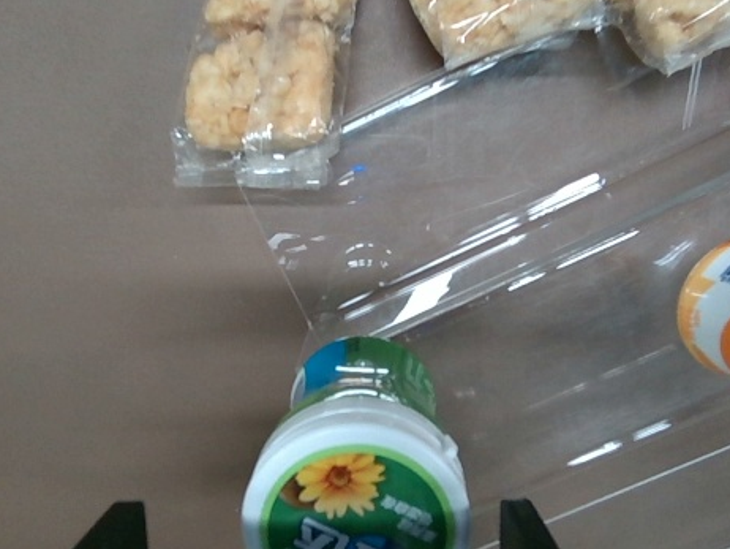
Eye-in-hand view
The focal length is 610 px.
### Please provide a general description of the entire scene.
Clear-wrapped, light golden snacks with a lumpy surface lie along the top of a brownish surface, and a sheet of glossy transparent plastic covers much of the right side. A green and white container stands at the bottom between dark gripper tips, and a round orange and white item is partly visible at the right edge.

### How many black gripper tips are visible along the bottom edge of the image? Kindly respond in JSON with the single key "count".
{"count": 2}

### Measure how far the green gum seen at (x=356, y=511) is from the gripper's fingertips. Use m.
approx. 0.016m

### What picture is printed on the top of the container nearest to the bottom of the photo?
A yellow flower is printed on it.

